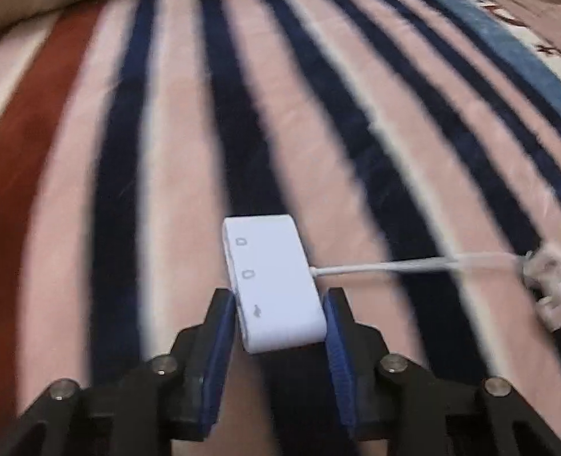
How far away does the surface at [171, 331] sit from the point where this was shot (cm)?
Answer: 13.3cm.
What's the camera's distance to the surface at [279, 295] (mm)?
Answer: 119mm.
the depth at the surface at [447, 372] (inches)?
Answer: 5.0in.
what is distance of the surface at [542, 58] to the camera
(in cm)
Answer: 28.5cm.
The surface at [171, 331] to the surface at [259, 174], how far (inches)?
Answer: 3.5in.
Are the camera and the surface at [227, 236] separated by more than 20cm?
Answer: No.
